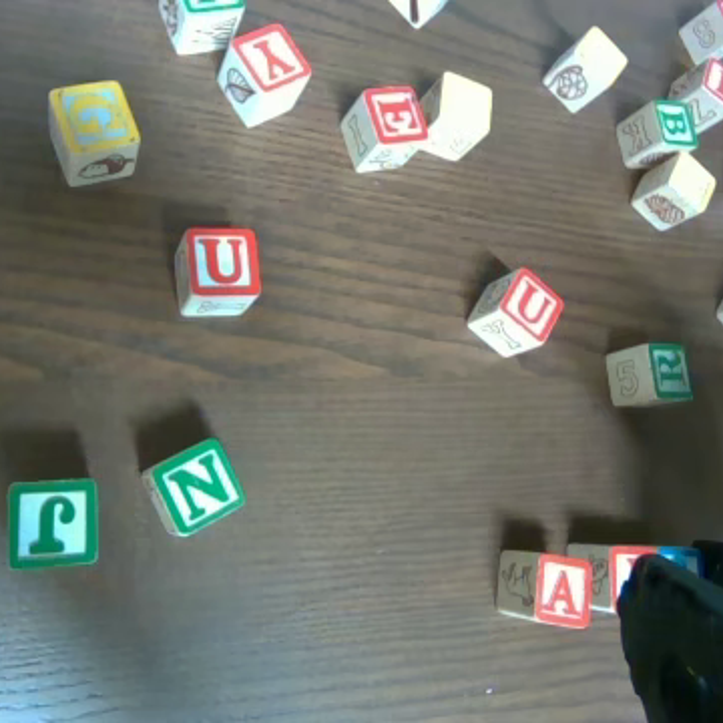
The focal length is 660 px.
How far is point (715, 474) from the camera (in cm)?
38.5
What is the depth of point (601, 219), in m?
0.398
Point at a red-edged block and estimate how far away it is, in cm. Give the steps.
Pixel: (565, 575)
Opposite edges: (561, 625), (566, 557)
Size in the image = sqrt((566 - 561)^2 + (625 - 557)^2) = 68 px
True size: about 3.0 cm
Depth = focal length * true size / size in the image = 660 * 3.0 / 68 = 29.1 cm
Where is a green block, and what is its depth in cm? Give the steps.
Pixel: (195, 485)
Opposite edges: (158, 507), (234, 470)
Size in the image = sqrt((234 - 158)^2 + (507 - 470)^2) = 85 px
True size: about 3.2 cm
Depth = focal length * true size / size in the image = 660 * 3.2 / 85 = 24.8 cm
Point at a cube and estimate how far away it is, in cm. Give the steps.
Pixel: (266, 71)
Opposite edges: (238, 38), (288, 111)
Size in the image = sqrt((288 - 238)^2 + (111 - 38)^2) = 88 px
True size: about 4.1 cm
Depth = focal length * true size / size in the image = 660 * 4.1 / 88 = 30.7 cm
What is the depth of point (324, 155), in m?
0.340
